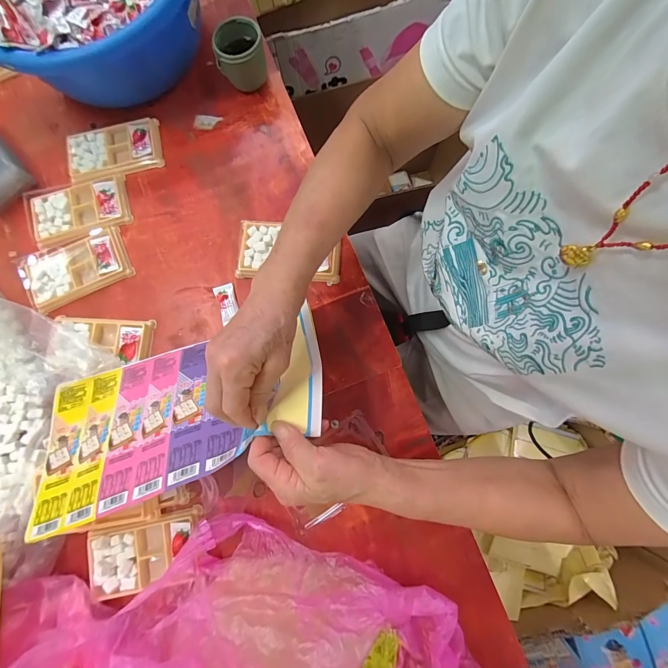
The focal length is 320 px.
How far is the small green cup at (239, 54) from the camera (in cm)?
45.8
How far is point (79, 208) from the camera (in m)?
0.449
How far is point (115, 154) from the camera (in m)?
0.462
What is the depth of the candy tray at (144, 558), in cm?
37.2
